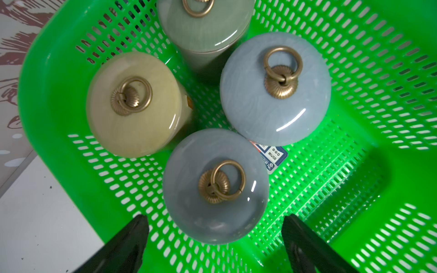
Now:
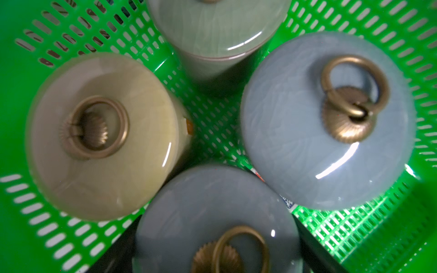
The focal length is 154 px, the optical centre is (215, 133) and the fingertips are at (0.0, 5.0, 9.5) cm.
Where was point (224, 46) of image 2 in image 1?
[208, 44]
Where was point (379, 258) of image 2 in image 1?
[342, 208]
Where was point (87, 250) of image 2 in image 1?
[128, 189]
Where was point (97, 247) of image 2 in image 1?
[133, 190]
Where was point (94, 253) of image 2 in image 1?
[132, 192]
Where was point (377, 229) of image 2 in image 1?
[340, 185]
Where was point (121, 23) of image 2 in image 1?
[139, 31]
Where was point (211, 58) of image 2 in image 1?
[201, 52]
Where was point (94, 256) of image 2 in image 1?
[131, 194]
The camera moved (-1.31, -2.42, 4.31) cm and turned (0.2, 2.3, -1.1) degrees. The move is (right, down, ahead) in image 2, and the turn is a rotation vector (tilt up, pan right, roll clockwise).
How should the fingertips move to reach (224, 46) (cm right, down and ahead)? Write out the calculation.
In image 1: (208, 44)
Lens distortion: small
With the camera's turn undone = (208, 44) rotated by (-0.2, -2.3, 1.1) degrees = (204, 44)
Parallax in x = 204 − 224 = -20 px
Pixels from centre = 204 − 215 = -11 px
Depth = (focal length × move right − pixels from centre × move ahead) ÷ parallax = (154 × (-1.31) − (-11) × 4.31) ÷ (-20) = (-201.74 − (-47.41)) ÷ (-20) = -154.33 ÷ (-20) = 7.7 cm
Right of the camera ≈ 0.4 cm
Down from the camera ≈ -4.1 cm
Offset = (right, down, depth) − fingertips = (0.4, -4.1, 7.7) − (0.0, 5.0, 9.5) = (0.4, -9.1, -1.8) cm
Would the fingertips close on that exact spot? no
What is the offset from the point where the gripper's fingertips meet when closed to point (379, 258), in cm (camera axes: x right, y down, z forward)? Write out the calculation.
In image 1: (342, 208)
Lens distortion: small
With the camera's turn undone = (342, 208) rotated by (-0.2, -2.3, 1.1) degrees = (331, 209)
Parallax in y = 209 − 258 = -49 px
Pixels from centre = 209 − 133 = 76 px
Depth = (focal length × move down − pixels from centre × move ahead) ÷ parallax = (154 × (-2.42) − 76 × 4.31) ÷ (-49) = (-372.68 − 327.56) ÷ (-49) = -700.24 ÷ (-49) = 14.3 cm
Right of the camera ≈ 15.3 cm
Down from the camera ≈ 10.9 cm
Offset = (right, down, depth) − fingertips = (15.3, 10.9, 14.3) − (0.0, 5.0, 9.5) = (15.3, 5.9, 4.8) cm
Would the fingertips close on that exact spot? no
